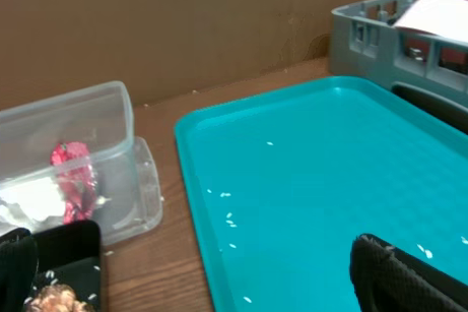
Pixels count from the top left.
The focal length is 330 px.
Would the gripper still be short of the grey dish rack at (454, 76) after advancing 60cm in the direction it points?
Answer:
No.
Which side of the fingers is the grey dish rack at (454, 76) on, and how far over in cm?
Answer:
29.1cm to the right, roughly.
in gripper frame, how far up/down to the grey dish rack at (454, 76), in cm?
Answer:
It's 3.5cm down in the gripper's frame.
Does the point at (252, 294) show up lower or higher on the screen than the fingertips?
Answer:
The point at (252, 294) is lower in the camera image.
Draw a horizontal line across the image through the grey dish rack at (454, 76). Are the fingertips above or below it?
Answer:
The fingertips appear below the grey dish rack at (454, 76) in the image.
